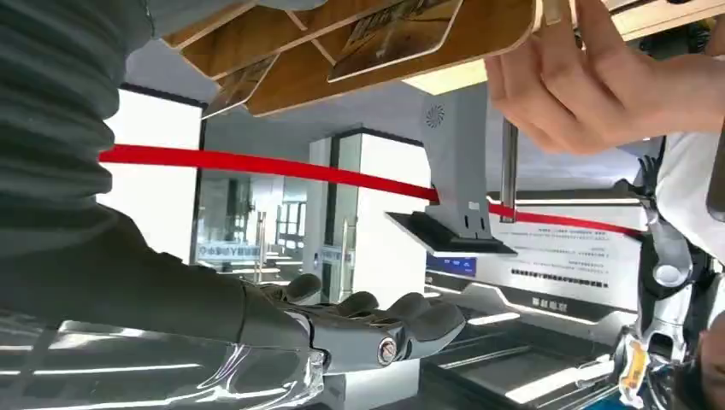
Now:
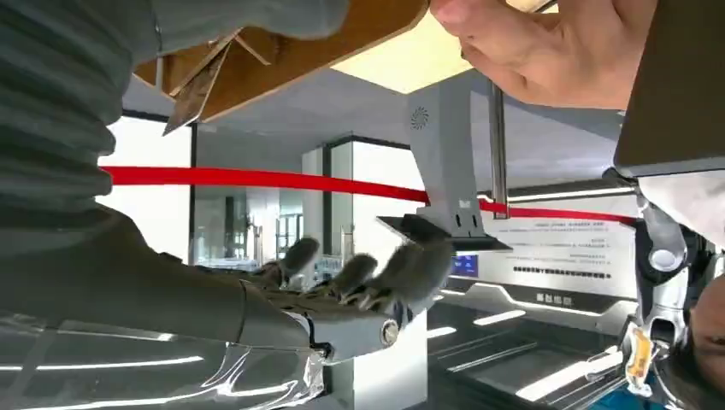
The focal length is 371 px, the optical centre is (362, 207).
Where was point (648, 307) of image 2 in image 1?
[648, 321]
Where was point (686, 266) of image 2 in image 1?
[689, 283]
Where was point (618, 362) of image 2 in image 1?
[609, 371]
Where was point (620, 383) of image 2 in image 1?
[609, 391]
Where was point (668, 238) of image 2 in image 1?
[674, 254]
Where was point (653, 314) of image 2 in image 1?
[652, 328]
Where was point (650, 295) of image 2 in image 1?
[650, 309]
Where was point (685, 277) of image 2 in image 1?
[688, 294]
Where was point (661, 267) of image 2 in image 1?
[664, 282]
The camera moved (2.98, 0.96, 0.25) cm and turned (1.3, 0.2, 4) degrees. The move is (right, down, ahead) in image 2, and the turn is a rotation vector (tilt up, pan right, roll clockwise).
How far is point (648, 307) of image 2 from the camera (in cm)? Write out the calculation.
In image 1: (648, 321)
Lens distortion: small
Corrected for the turn = (648, 321) rotated by (-1.3, -0.2, -4) degrees = (655, 310)
Disparity in x = 655 - 648 = 7 px, too small to triangulate
Depth by eye ≈ 150.6 cm
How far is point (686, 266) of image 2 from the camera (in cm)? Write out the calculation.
In image 1: (689, 283)
Lens distortion: small
Corrected for the turn = (689, 283) rotated by (-1.3, -0.2, -4) degrees = (693, 269)
Disparity in x = 693 - 686 = 7 px, too small to triangulate
Depth by eye ≈ 141.1 cm
